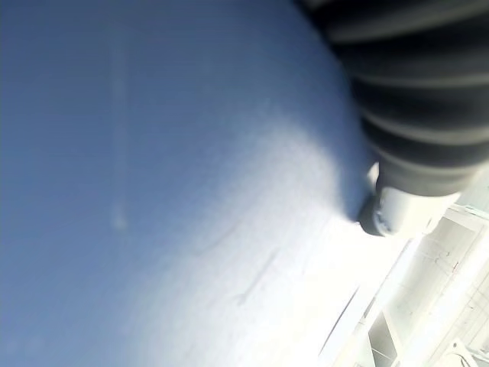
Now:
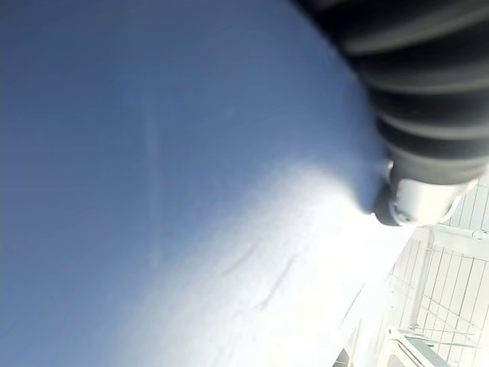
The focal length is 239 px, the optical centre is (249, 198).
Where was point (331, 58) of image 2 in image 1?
moved
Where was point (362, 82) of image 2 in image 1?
on the gripper
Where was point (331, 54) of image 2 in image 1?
moved
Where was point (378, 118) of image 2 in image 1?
on the gripper
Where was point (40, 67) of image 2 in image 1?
out of view
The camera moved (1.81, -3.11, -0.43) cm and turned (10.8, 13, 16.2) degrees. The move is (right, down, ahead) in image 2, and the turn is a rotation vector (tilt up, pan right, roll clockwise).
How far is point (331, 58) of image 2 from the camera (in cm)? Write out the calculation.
In image 1: it moved, so can't triangulate
Depth by eye ≈ 7.4 cm
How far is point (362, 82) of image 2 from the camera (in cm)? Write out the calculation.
In image 1: it moves with the camera, so can't triangulate
Depth by eye ≈ 8.3 cm
